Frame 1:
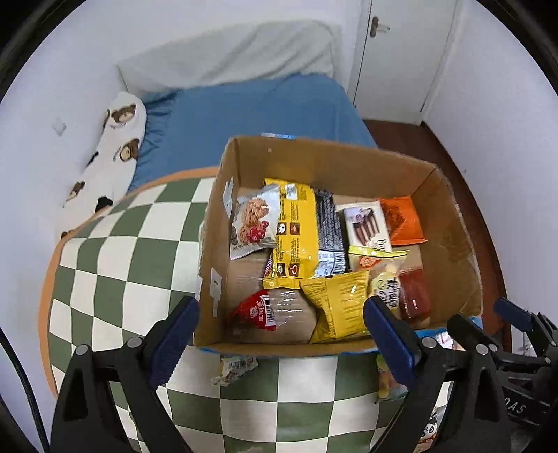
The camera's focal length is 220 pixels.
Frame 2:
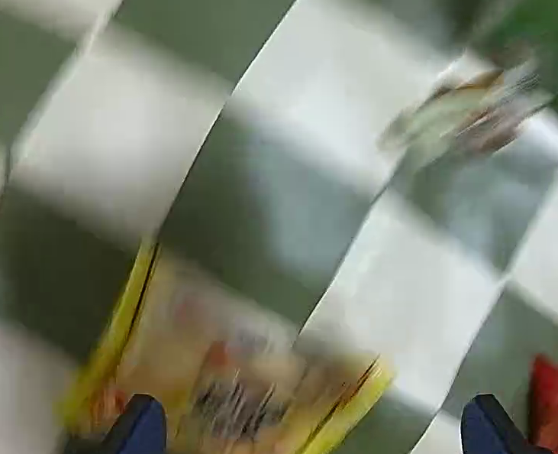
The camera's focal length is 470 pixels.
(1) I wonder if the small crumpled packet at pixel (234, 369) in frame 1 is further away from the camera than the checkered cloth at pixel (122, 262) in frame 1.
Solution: nope
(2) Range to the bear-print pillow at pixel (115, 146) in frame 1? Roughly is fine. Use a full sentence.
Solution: The camera is separated from the bear-print pillow at pixel (115, 146) in frame 1 by 794 millimetres.
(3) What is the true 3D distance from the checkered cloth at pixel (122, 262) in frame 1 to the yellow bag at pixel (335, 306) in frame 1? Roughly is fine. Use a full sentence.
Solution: The Euclidean distance from the checkered cloth at pixel (122, 262) in frame 1 to the yellow bag at pixel (335, 306) in frame 1 measures 321 millimetres.
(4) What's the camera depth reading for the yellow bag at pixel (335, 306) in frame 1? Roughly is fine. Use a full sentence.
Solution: Along the camera's viewing axis, the yellow bag at pixel (335, 306) in frame 1 is 234 millimetres out.
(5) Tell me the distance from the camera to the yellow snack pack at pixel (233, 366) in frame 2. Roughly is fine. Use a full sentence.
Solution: From where the picture was taken, the yellow snack pack at pixel (233, 366) in frame 2 is about 185 millimetres away.
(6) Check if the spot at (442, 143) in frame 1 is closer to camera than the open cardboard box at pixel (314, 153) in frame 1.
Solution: nope
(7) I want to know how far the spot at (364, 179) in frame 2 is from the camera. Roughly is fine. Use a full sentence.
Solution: Seen from the camera, the spot at (364, 179) in frame 2 lies at a depth of 191 millimetres.
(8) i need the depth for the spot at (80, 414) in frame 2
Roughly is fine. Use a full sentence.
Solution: The camera sees the spot at (80, 414) in frame 2 at a depth of 179 millimetres.
